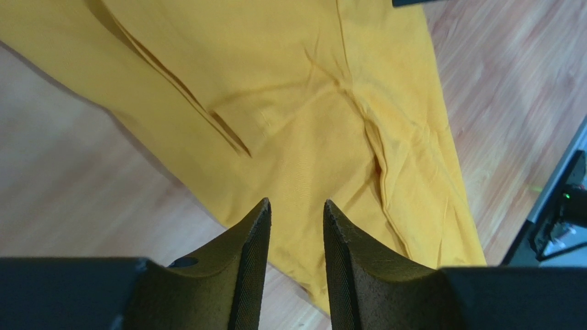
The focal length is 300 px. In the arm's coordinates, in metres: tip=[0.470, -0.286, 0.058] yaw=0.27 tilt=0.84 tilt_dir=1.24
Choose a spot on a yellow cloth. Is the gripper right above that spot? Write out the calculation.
Yellow cloth: pixel (276, 94)
Where the gripper would land: (255, 183)
Gap right in the picture ≈ 0.015 m
Gap up in the picture ≈ 0.056 m
Picture right, in the arm's axes = (cos(yaw), sin(yaw)) = (cos(0.27), sin(0.27)) = (0.964, 0.267)
Picture up, in the arm's axes = (-sin(yaw), cos(yaw)) = (-0.267, 0.964)
Move = gap right × picture right + gap up × picture up = 0.015 × (0.964, 0.267) + 0.056 × (-0.267, 0.964) = (0.000, 0.058) m
Target = tip + move = (0.470, -0.286) + (0.000, 0.058) = (0.470, -0.228) m
Distance to move = √(0.000² + 0.058²) = 0.058 m
Lined up (within 0.02 m)? 0.058 ≥ 0.02, so no
